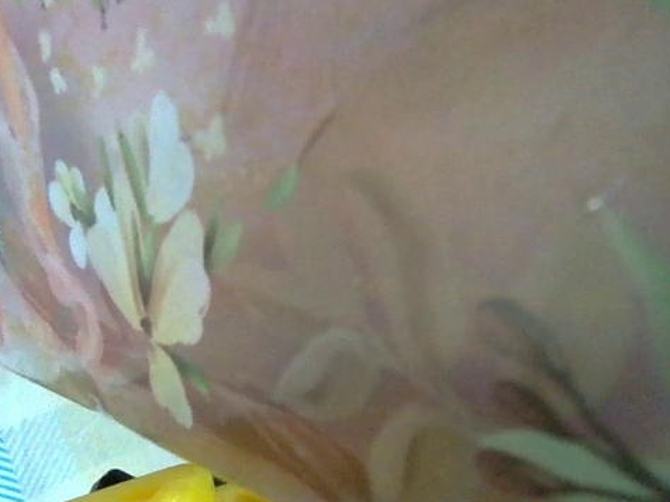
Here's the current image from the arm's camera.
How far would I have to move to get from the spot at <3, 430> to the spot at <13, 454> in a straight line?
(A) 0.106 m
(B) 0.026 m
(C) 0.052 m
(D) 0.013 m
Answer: B
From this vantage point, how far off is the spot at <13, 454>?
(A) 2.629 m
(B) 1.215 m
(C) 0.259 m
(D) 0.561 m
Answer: D
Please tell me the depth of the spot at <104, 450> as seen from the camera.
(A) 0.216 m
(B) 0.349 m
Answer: B
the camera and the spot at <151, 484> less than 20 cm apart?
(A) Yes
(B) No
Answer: A
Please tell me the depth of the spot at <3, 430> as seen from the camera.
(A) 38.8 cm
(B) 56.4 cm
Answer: B
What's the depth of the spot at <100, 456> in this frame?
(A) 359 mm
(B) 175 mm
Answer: A
